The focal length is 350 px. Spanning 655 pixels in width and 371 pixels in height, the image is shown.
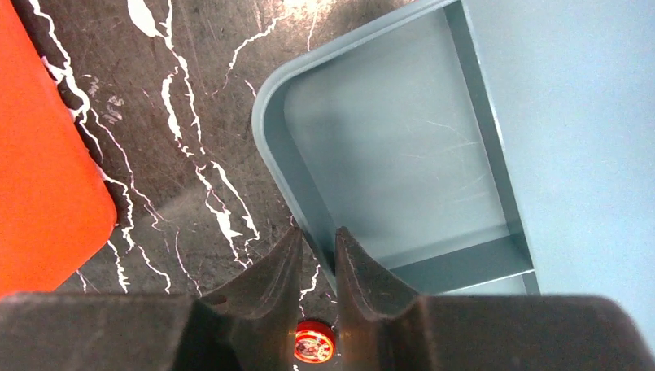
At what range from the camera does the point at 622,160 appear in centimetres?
13.9

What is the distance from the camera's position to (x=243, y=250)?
0.180m

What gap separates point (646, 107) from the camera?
5.15 inches

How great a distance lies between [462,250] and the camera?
0.161 meters

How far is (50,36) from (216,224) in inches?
4.18

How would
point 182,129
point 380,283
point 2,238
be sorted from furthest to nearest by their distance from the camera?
point 182,129
point 2,238
point 380,283

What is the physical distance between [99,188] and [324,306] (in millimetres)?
127

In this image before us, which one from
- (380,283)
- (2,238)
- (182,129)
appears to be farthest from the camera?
(182,129)

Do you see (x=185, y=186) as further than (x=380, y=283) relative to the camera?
Yes

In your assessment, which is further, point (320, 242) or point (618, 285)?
point (618, 285)

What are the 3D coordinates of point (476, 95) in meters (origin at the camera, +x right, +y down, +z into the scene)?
(0.055, -0.033, 0.131)

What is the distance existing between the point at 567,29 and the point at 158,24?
0.498ft

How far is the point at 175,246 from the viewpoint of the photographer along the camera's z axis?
7.19 inches

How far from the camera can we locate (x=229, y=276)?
0.616ft

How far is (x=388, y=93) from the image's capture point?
0.454ft

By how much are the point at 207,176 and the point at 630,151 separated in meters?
0.176

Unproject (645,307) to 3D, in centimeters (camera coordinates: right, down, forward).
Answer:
(14.8, 5.7, 16.5)

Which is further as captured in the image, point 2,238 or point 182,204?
point 182,204

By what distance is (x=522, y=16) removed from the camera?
123 mm

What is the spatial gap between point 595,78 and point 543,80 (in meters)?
0.018

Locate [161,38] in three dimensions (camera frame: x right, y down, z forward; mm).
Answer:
(-67, -59, 140)

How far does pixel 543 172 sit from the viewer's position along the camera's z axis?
5.65 inches

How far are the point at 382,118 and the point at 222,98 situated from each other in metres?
0.067
